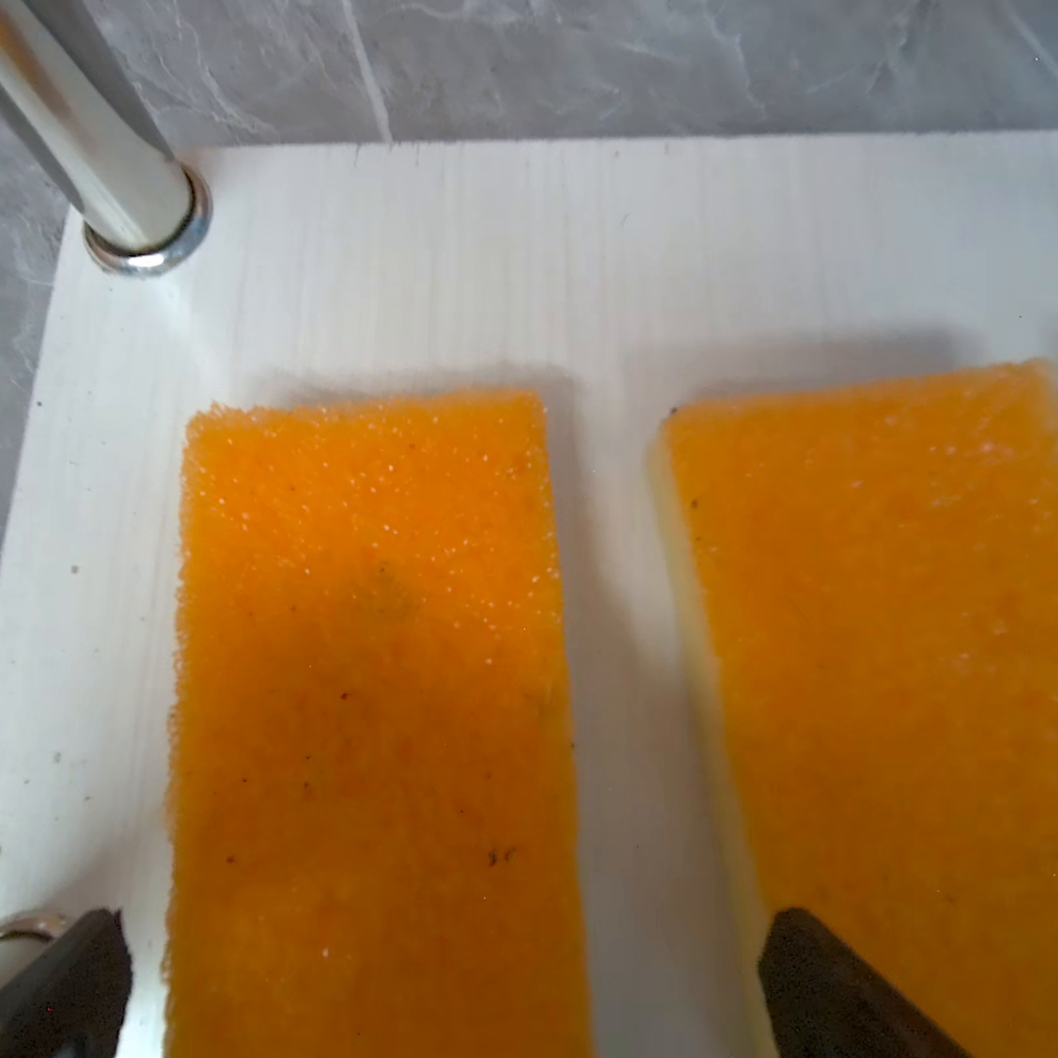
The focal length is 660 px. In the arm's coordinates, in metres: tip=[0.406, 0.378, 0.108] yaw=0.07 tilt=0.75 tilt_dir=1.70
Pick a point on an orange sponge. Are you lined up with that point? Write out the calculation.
Orange sponge: at (381, 1036)
Spot straight below the gripper: (464, 937)
Offset right in the image ≈ -0.012 m
Offset up in the image ≈ -0.013 m
Image right, in the arm's axes = (cos(yaw), sin(yaw)) = (cos(0.07), sin(0.07)) = (0.998, 0.070)
Image up, in the arm's axes = (-sin(yaw), cos(yaw)) = (-0.070, 0.998)
Move = offset right × image right + offset up × image up = -0.012 × (0.998, 0.070) + (-0.013) × (-0.070, 0.998) = (-0.011, -0.014) m
New position = tip + move = (0.406, 0.378) + (-0.011, -0.014) = (0.395, 0.364) m
Length of the move = √((-0.011)² + (-0.014)²) = 0.018 m
Lined up (within 0.02 m)? 0.018 < 0.02, so yes
